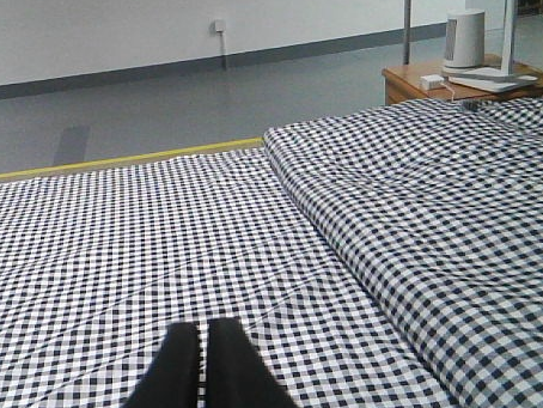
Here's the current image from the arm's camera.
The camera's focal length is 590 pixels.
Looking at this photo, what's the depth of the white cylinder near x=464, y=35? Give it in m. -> Estimated at 1.91 metres.
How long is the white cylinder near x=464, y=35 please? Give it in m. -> Maybe 0.18 metres.
